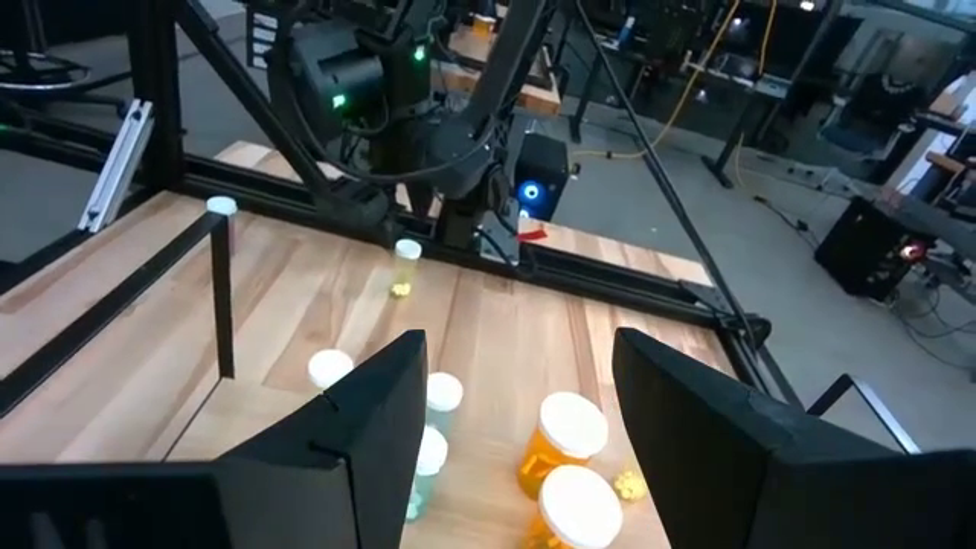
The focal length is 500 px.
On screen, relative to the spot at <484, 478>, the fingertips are higher.
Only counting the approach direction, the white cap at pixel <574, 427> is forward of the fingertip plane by 15.9 cm.
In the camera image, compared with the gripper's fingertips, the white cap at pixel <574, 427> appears lower.
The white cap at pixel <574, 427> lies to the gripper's right.
